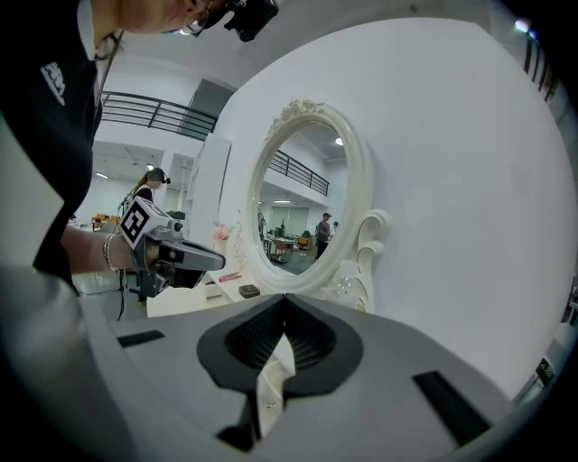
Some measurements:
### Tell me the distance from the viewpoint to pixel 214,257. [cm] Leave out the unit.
19.9

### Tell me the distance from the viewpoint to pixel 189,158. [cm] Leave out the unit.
275.3

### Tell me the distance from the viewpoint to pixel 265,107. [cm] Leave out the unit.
75.4

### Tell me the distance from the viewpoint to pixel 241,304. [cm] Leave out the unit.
8.6

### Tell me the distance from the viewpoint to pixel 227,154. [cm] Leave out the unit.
125.9

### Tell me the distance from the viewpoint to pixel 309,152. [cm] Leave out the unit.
43.3

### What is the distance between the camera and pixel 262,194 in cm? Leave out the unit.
62.8

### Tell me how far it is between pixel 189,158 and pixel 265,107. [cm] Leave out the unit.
319.7

